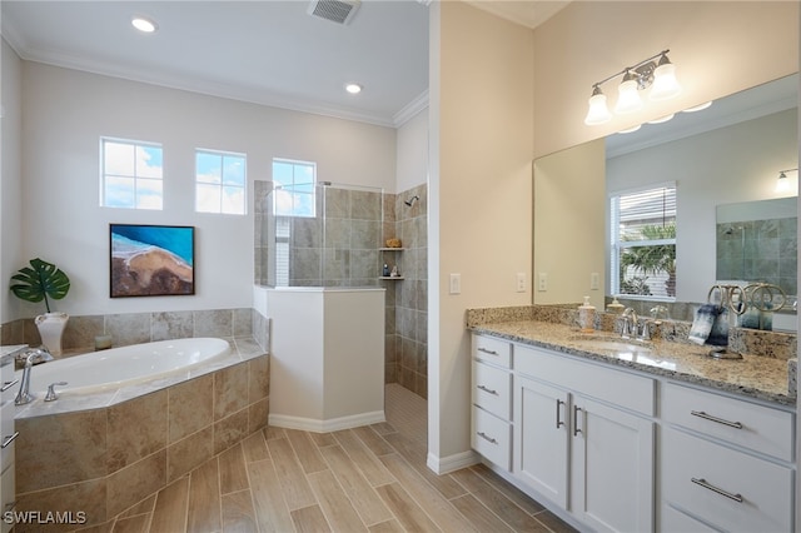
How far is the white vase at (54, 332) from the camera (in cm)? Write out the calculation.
Endpoints: (54, 312), (54, 357)
Real span ≈ 35.9 cm
Span in pixels = 357 − 312 = 45 px
Focal length ≈ 360 px
Distance from the camera = focal length × real span / span in pixels = 360 × 35.9 / 45 = 287.2 cm
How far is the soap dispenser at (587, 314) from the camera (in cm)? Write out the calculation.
Endpoints: (586, 296), (586, 333)
Real span ≈ 21.3 cm
Span in pixels = 333 − 296 = 37 px
Distance from the camera = focal length × real span / span in pixels = 360 × 21.3 / 37 = 207.2 cm
